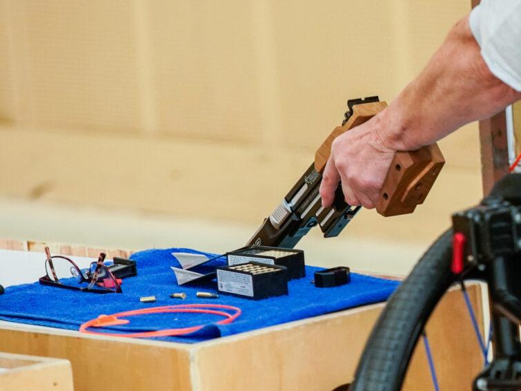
* **viewer distance to the wooden pistol grip @ column 401, row 171:** 1.74 m
* **the red cable @ column 162, row 309 overall length:** 0.20 m
* **the red cable @ column 162, row 309 distance from viewpoint:** 1.86 m
